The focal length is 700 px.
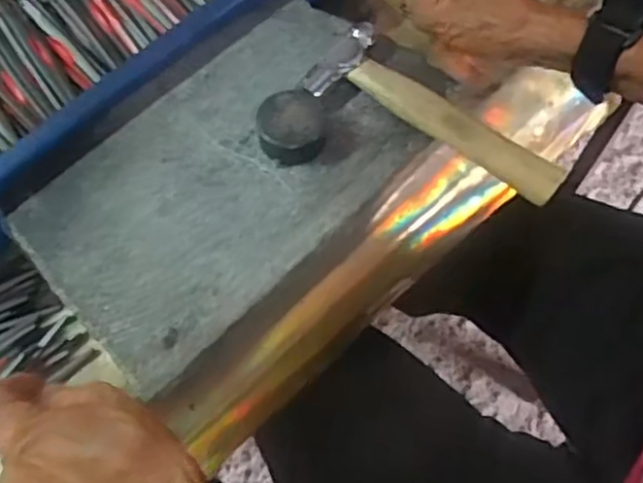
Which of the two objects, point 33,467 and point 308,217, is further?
point 308,217

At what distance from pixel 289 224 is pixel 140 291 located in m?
0.085

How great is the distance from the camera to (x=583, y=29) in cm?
39.2

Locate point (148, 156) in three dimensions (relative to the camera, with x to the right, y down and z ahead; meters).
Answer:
(-0.098, -0.048, 0.389)

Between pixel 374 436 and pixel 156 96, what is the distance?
268 millimetres

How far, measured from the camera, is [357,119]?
1.315ft

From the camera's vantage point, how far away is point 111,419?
31.7cm

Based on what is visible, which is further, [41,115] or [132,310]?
[41,115]

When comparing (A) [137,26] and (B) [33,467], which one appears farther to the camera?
(A) [137,26]

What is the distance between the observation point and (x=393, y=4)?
20.03 inches

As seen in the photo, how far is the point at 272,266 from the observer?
36.4 centimetres

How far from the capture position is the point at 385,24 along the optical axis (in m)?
0.501

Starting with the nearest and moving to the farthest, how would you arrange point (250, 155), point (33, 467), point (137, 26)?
point (33, 467) < point (250, 155) < point (137, 26)

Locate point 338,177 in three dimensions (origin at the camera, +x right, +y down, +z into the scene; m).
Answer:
(0.009, -0.036, 0.385)

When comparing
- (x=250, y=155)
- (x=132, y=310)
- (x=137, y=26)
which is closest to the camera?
(x=132, y=310)

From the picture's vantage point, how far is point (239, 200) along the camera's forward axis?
1.247ft

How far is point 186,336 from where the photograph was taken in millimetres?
347

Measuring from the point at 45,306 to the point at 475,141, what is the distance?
0.862ft

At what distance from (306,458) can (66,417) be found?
0.702ft

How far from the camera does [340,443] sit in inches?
19.22

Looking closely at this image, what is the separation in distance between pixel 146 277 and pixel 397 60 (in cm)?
19.8

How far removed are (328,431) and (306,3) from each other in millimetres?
286

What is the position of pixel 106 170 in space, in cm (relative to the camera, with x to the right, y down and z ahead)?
(-12.0, -4.0, 38.5)
